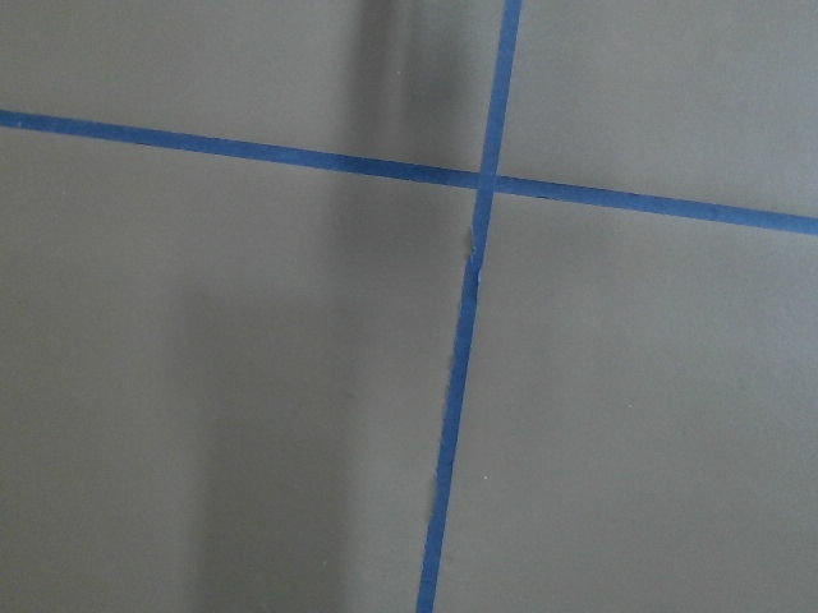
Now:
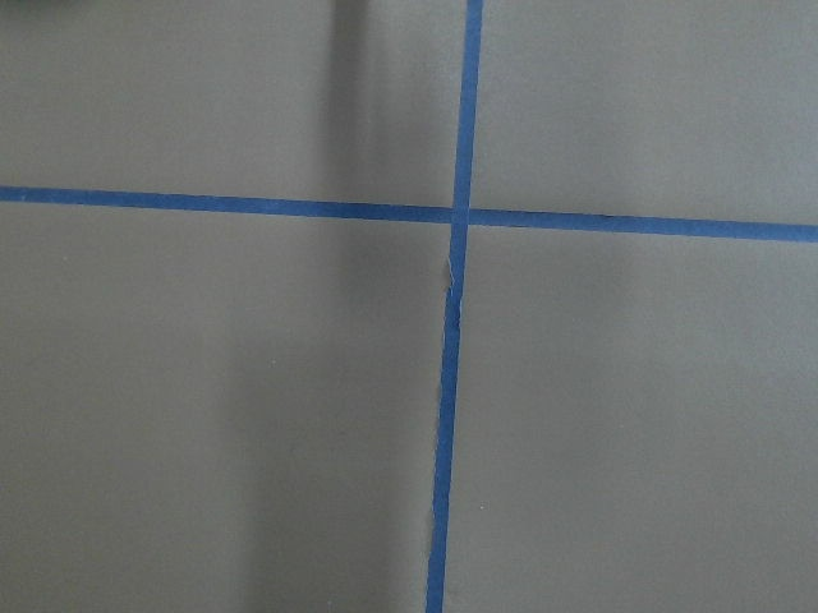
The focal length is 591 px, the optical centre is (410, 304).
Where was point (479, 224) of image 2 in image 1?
[506, 192]
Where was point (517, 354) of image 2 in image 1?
[532, 328]
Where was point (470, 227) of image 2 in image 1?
[497, 195]
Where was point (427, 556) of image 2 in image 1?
[428, 521]
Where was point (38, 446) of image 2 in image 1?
[30, 389]
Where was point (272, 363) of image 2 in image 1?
[282, 319]
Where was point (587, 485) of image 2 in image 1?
[591, 462]
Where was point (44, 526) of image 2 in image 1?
[33, 471]
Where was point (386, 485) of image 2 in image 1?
[391, 450]
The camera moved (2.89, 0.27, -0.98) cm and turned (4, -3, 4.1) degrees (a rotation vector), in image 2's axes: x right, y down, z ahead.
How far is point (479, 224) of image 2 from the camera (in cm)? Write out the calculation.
Match in image 1: (506, 192)
Lens distortion: small
With the camera's turn undone = (506, 192) rotated by (-4, 3, -4.1) degrees = (530, 226)
Shift in x = 530 − 479 = 51 px
Pixels from centre = 530 − 410 = 120 px
Depth = (focal length × move right − pixels from centre × move ahead) / shift = (591 × 2.89 − 120 × (-0.98)) / 51 = (1707.99 − (-117.6)) / 51 = 1825.59 / 51 = 35.8 cm
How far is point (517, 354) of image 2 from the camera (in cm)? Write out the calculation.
Match in image 1: (532, 328)
Lens distortion: small
With the camera's turn undone = (532, 328) rotated by (-4, 3, -4.1) degrees = (568, 360)
Shift in x = 568 − 517 = 51 px
Pixels from centre = 568 − 410 = 158 px
Depth = (focal length × move right − pixels from centre × move ahead) / shift = (591 × 2.89 − 158 × (-0.98)) / 51 = (1707.99 − (-154.84)) / 51 = 1862.83 / 51 = 36.5 cm
